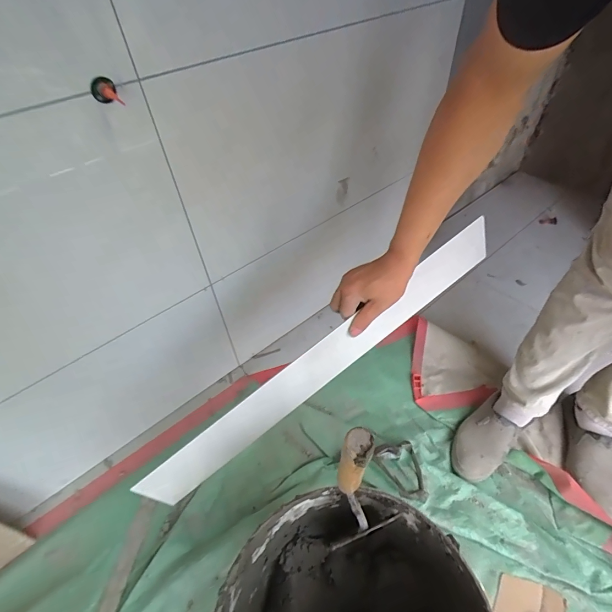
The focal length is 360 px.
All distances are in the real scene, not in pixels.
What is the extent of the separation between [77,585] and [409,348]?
0.925m

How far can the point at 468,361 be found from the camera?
1.005 meters

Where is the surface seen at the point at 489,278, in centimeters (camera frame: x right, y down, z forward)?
(64.2, -9.5, 124.3)

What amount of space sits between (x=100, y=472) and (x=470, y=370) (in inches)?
39.13

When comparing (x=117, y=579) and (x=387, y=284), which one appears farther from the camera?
(x=117, y=579)

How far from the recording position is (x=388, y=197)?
1.052 m

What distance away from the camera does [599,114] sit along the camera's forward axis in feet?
4.340

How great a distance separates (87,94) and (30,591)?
35.92 inches

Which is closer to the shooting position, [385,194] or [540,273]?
[385,194]

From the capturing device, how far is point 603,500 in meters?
0.728

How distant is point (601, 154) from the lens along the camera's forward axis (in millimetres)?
1412

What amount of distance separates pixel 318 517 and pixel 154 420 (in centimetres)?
58.3

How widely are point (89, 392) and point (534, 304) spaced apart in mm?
1341

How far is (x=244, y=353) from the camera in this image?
1027 millimetres

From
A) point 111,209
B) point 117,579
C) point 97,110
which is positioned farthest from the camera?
point 117,579

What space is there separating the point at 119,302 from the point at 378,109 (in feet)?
2.482

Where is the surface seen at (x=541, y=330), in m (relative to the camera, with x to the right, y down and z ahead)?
(0.471, 0.049, 0.711)

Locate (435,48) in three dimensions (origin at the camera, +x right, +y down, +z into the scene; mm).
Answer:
(331, -658, 906)

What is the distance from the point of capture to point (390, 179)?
103.2 centimetres

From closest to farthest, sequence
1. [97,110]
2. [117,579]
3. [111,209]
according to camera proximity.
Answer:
1. [97,110]
2. [111,209]
3. [117,579]

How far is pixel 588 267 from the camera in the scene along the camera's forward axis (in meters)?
0.603

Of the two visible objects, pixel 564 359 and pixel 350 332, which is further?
pixel 564 359

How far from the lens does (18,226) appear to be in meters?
0.550
